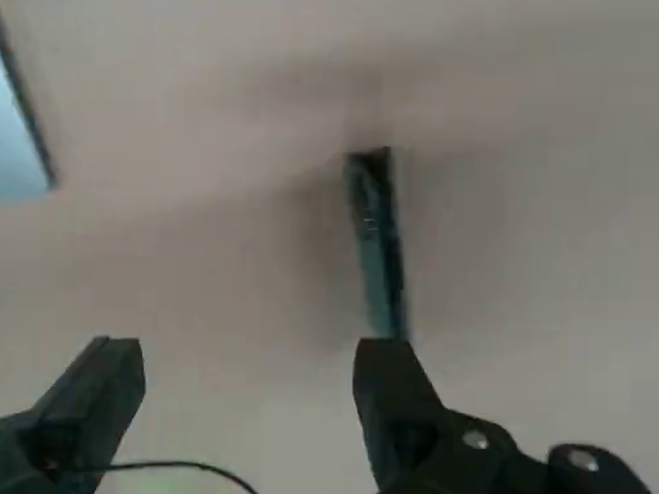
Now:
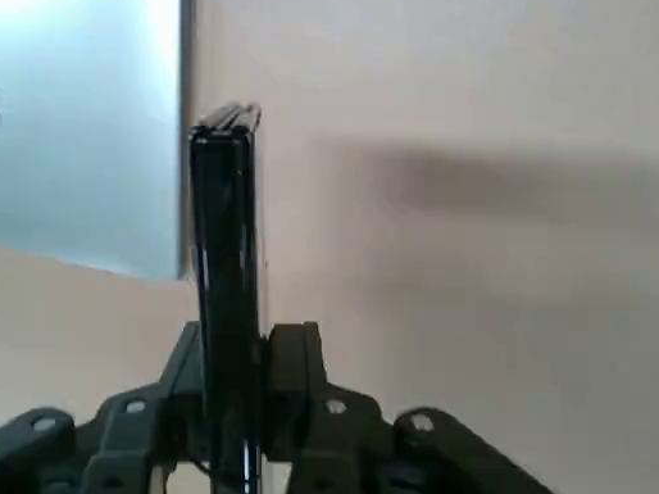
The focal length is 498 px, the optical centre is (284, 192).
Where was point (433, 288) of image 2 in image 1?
[250, 119]
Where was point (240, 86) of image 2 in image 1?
[41, 4]
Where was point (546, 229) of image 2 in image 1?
[310, 45]
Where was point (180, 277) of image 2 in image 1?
[54, 186]
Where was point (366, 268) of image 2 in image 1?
[196, 122]
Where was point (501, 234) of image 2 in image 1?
[282, 60]
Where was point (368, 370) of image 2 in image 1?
[228, 202]
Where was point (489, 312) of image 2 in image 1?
[294, 123]
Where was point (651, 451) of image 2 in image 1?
[426, 180]
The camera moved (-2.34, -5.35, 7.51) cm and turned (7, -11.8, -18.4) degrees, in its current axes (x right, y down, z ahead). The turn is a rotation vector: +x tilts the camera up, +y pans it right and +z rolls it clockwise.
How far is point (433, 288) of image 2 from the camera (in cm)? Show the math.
Match in image 1: (250, 119)
Lens distortion: small
Without the rotation = (250, 119) rotated by (-7, 11.8, 18.4) degrees = (366, 189)
Parallax in y = 189 - 288 = -99 px
Pixels from centre = 189 - 192 = -3 px
Depth = (focal length × move down - pixels from centre × move ahead) / parallax = (498 × (-5.35) - (-3) × 7.51) / (-99) = (-2664.3 - (-22.53)) / (-99) = -2641.77 / (-99) = 26.7 cm
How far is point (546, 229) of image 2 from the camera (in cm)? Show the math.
Match in image 1: (310, 45)
Lens distortion: small
Without the rotation = (310, 45) rotated by (-7, 11.8, 18.4) degrees = (448, 136)
Parallax in x = 448 - 546 = -98 px
Pixels from centre = 448 - 284 = 164 px
Depth = (focal length × move right - pixels from centre × move ahead) / parallax = (498 × (-2.34) - 164 × 7.51) / (-98) = (-1165.32 - 1231.64) / (-98) = -2396.96 / (-98) = 24.5 cm
